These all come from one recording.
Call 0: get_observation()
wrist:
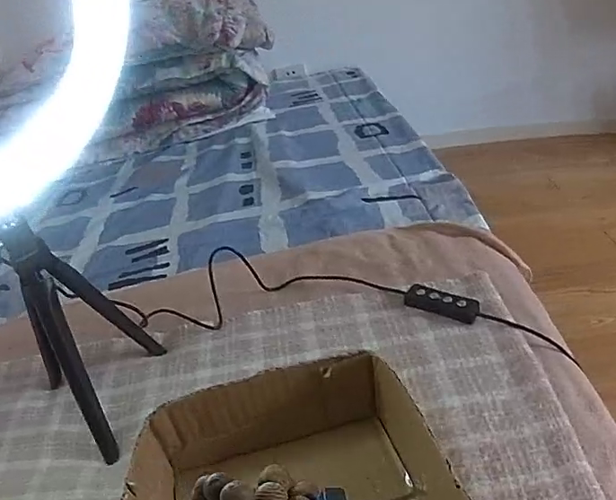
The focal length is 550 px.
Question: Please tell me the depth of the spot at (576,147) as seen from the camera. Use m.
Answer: 1.623 metres.

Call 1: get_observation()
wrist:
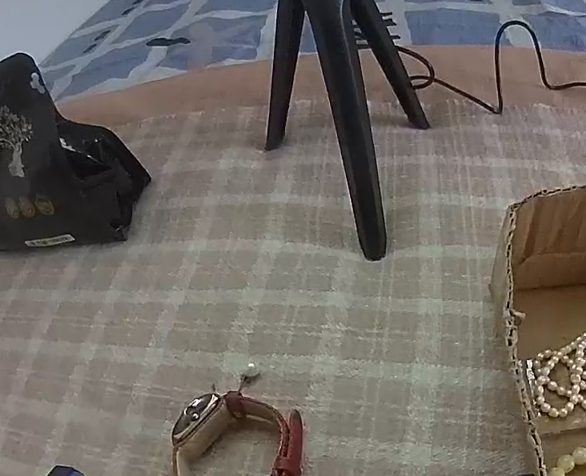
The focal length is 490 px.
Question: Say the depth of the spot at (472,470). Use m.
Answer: 0.183 metres.

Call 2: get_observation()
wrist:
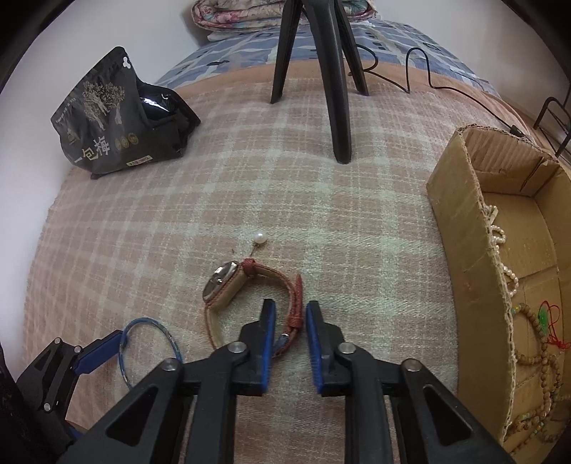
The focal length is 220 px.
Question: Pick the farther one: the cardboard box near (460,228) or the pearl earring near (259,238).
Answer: The pearl earring.

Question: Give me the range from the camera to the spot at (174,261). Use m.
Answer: 0.153 metres.

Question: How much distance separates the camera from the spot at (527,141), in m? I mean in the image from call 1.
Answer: 0.323 metres.

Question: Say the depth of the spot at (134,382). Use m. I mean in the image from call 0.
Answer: 0.477 metres.

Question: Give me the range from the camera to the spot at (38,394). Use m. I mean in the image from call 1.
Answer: 0.257 metres.

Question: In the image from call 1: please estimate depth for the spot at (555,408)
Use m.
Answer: 0.183 metres.

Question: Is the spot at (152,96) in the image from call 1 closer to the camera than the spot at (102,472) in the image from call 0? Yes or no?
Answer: No.

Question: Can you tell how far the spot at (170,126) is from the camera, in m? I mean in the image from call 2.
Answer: 0.184 metres.

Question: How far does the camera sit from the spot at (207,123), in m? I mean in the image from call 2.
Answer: 0.224 metres.

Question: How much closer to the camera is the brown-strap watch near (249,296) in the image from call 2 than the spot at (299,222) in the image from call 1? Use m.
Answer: 0.175 metres.

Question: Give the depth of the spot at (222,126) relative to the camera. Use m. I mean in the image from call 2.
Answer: 0.214 metres.

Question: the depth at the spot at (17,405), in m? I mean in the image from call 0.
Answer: 0.475 metres.

